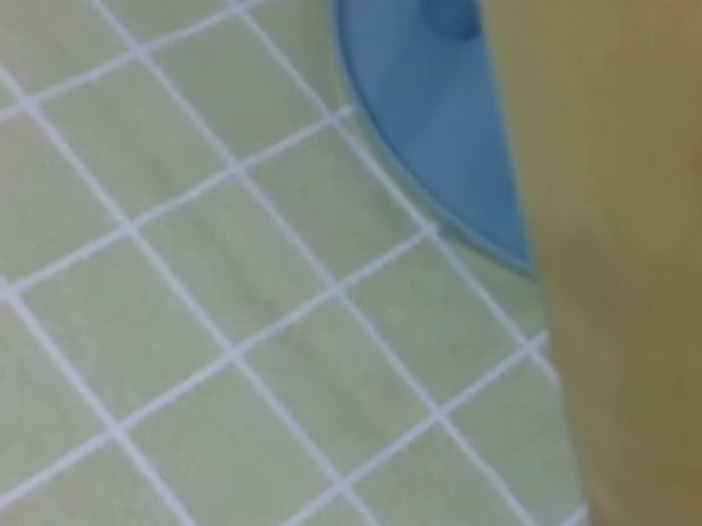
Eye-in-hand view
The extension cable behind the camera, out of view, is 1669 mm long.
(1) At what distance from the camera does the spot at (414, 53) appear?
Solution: 15.4 inches.
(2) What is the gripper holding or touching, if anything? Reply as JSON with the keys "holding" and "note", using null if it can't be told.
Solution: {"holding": null, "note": "No gripper fingers can be clearly made out, so it can't be told whether anything is held or touched."}
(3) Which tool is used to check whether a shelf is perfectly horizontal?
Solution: A spirit level
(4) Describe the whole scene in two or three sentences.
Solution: The view looks down on a pale green surface crossed by a grid of white lines. A blue object with a rounded edge sits near the top. A blurry, plain tan shape fills the right side and covers part of the blue object.
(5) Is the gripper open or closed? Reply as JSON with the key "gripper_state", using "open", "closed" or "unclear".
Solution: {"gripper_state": "unclear"}
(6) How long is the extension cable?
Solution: 1669 mm
